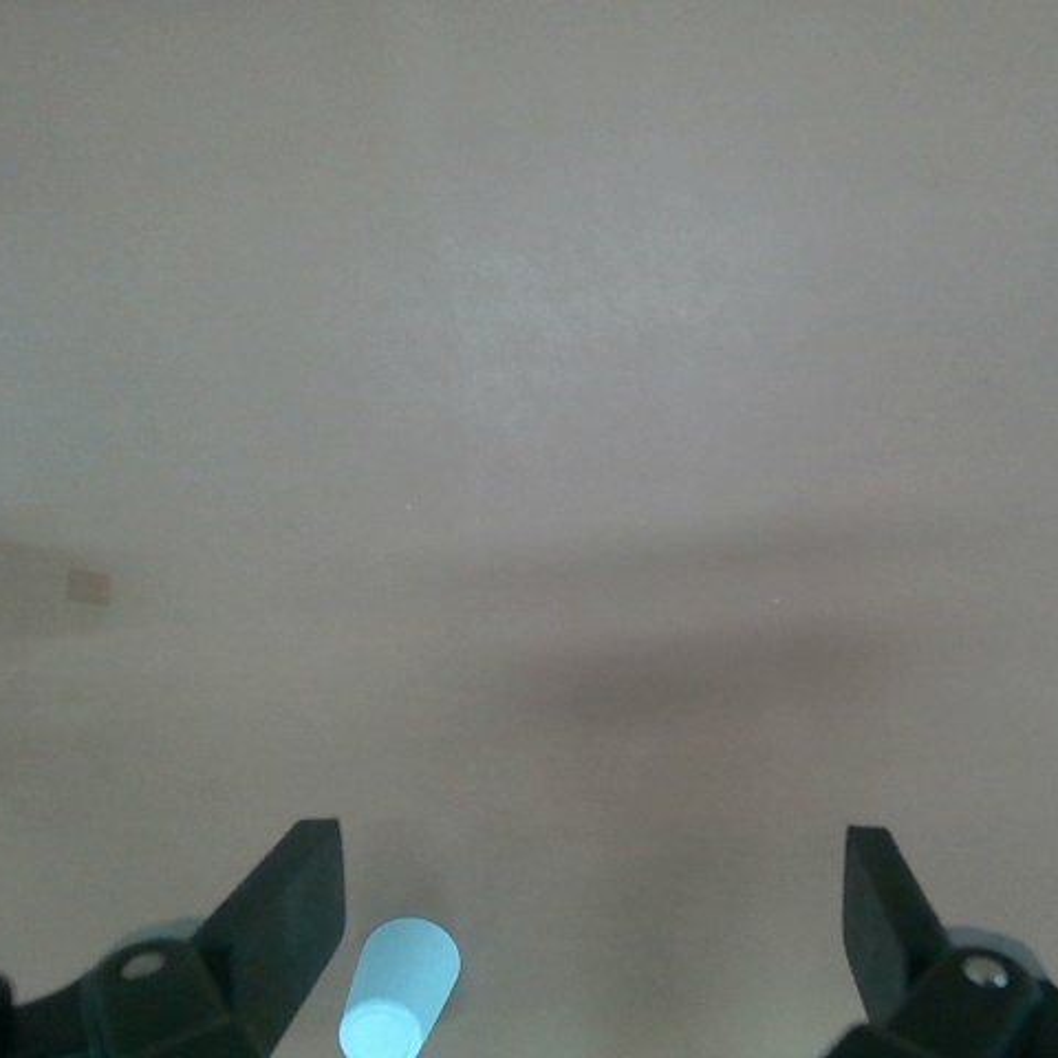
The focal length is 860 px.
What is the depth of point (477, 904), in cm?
65.0
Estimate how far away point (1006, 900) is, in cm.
66.1
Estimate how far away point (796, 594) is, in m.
0.620
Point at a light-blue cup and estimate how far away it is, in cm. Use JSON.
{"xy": [400, 988], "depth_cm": 58.7}
